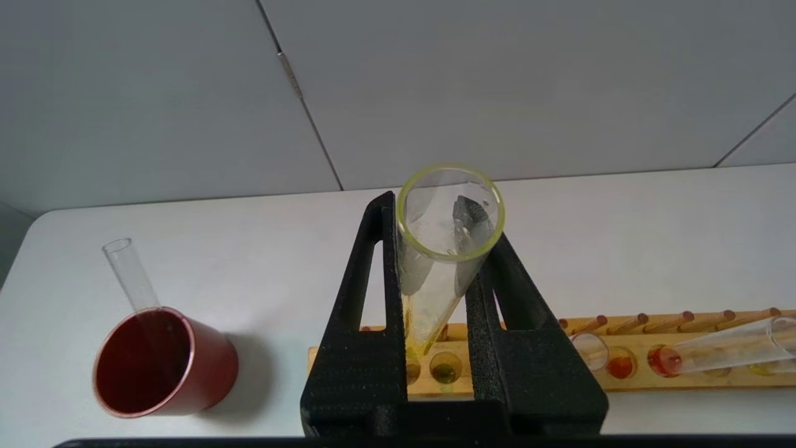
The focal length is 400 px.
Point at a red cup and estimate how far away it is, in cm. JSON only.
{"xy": [166, 359], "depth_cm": 37.1}
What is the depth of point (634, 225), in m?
0.41
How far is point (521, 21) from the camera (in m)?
0.26
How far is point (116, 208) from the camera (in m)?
0.49
